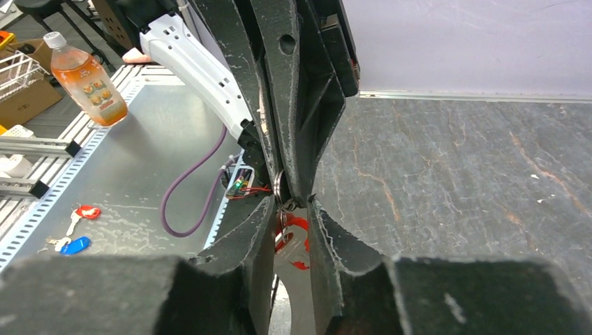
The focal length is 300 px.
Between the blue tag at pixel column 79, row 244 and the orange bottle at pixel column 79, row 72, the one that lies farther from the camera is the orange bottle.
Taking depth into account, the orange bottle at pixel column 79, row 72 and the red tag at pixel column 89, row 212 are 27.6 cm apart.
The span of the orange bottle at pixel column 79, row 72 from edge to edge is 8.6 cm.
